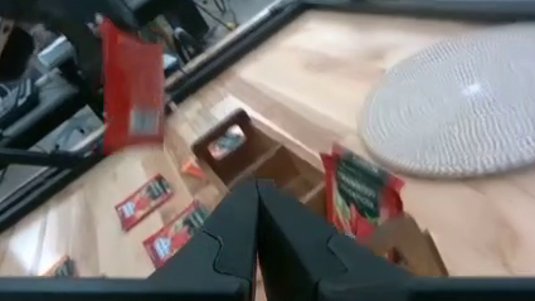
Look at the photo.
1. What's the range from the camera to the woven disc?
328mm.
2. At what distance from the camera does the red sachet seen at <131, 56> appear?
236mm.
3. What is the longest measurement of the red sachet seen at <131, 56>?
63mm.
